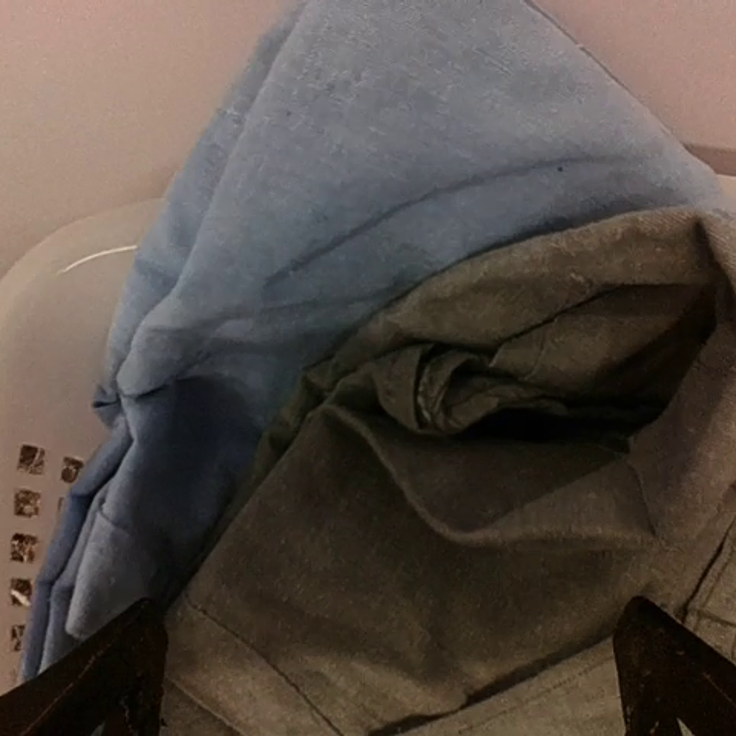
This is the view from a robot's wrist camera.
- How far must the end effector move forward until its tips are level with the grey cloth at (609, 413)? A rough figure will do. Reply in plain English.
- Counting only the direction the gripper points, the grey cloth at (609, 413) is ahead of the jaw tips by 3 centimeters.
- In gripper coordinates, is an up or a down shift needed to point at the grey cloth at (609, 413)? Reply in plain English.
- For pointing at the grey cloth at (609, 413), the required vertical shift in gripper coordinates is up.
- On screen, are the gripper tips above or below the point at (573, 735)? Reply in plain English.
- The gripper tips appear above the point at (573, 735) in the image.
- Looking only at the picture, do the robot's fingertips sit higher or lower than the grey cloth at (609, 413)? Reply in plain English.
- In the picture, the robot's fingertips appear lower than the grey cloth at (609, 413).
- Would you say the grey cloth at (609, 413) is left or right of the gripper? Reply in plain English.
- Horizontally, the grey cloth at (609, 413) is offset from the gripper to the right.
